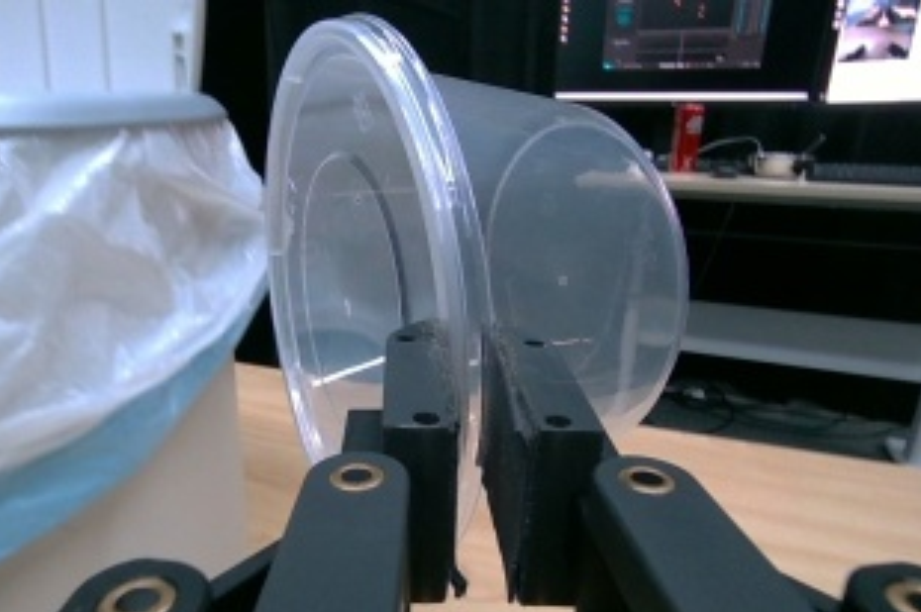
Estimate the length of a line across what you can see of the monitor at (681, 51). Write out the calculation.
True size: about 60.5 cm
Endpoints: (560, 51), (824, 51)
Size in pixels = 824 - 560 = 264 px
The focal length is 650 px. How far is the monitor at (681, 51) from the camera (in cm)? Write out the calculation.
Depth = focal length * true size / size in pixels = 650 * 60.5 / 264 = 149.0 cm
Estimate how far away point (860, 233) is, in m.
1.57
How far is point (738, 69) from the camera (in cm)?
154.6
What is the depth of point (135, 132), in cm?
19.8
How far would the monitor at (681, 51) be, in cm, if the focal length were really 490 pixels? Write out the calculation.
Depth = focal length * true size / size in pixels = 490 * 60.5 / 264 = 112.3 cm
